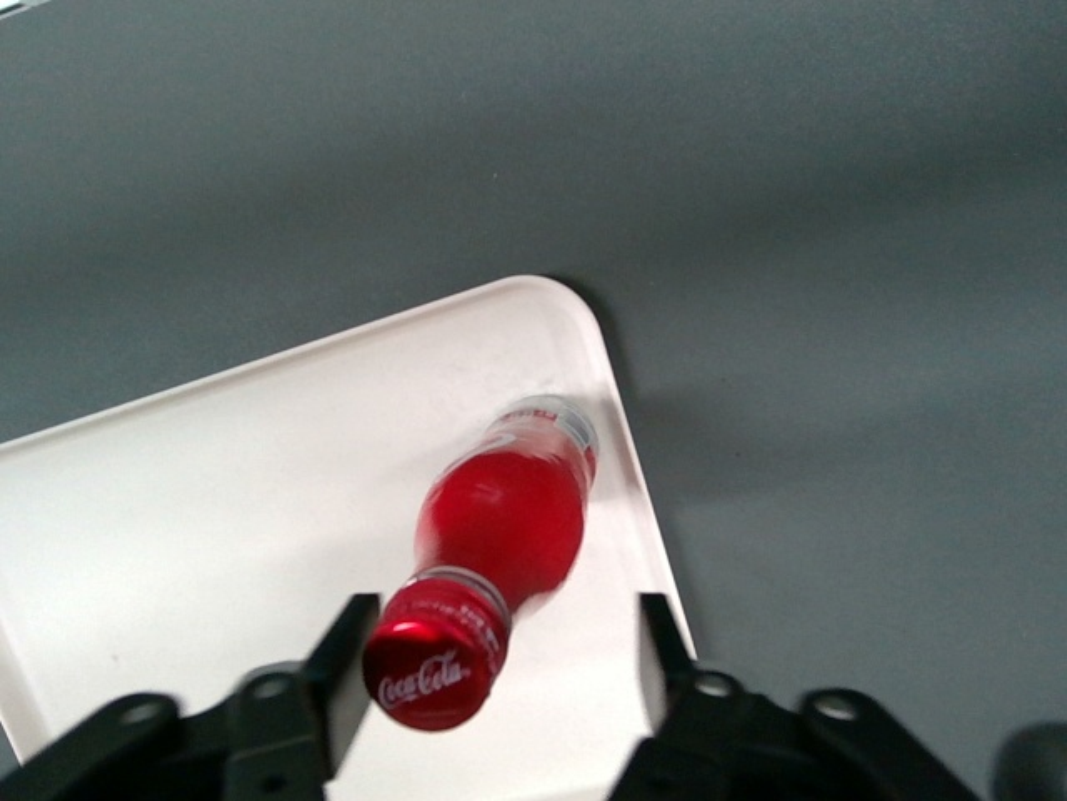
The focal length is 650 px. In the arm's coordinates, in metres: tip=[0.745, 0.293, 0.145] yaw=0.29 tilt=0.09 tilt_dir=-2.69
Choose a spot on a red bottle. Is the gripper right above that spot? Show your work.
Red bottle: pixel (502, 518)
Where the gripper would land: (501, 621)
Gap right in the image ≈ -0.003 m
Gap up in the image ≈ 0.019 m
Image right, in the arm's axes = (cos(yaw), sin(yaw)) = (cos(0.29), sin(0.29)) = (0.958, 0.286)
Image up, in the arm's axes = (-sin(yaw), cos(yaw)) = (-0.286, 0.958)
Move = gap right × image right + gap up × image up = -0.003 × (0.958, 0.286) + 0.019 × (-0.286, 0.958) = (-0.008, 0.017) m
Goal = tip + move = (0.745, 0.293) + (-0.008, 0.017) = (0.737, 0.310) m
Length of the move = √((-0.008)² + 0.017²) = 0.019 m
Lined up (within 0.02 m)? 0.019 < 0.02, so yes
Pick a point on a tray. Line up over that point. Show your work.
Tray: pixel (190, 529)
Where the gripper would land: (501, 621)
Gap right in the image ≈ -0.187 m
Gap up in the image ≈ -0.034 m, after correcting for the viewing angle (in raw pixels, the point is above the landing spot)
Image right, in the arm's axes = (cos(yaw), sin(yaw)) = (cos(0.29), sin(0.29)) = (0.958, 0.286)
Image up, in the arm's axes = (-sin(yaw), cos(yaw)) = (-0.286, 0.958)
Move = gap right × image right + gap up × image up = -0.187 × (0.958, 0.286) + (-0.034) × (-0.286, 0.958) = (-0.169, -0.086) m
Goal = tip + move = (0.745, 0.293) + (-0.169, -0.086) = (0.576, 0.207) m
Length of the move = √((-0.169)² + (-0.086)²) = 0.190 m
Lined up before the move (within 0.02 m)? 0.190 ≥ 0.02, so no
